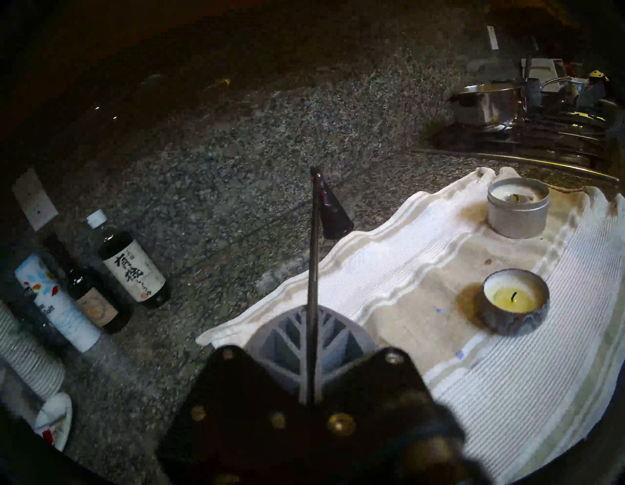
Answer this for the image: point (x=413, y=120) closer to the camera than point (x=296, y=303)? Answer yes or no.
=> No
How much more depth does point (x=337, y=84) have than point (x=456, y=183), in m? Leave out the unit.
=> 0.110
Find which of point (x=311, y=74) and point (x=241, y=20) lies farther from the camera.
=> point (x=311, y=74)
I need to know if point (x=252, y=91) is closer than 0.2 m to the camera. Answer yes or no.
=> No
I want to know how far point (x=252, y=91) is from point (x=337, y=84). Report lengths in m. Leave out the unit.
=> 0.215
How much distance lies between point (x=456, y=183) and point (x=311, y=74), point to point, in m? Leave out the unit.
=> 0.396
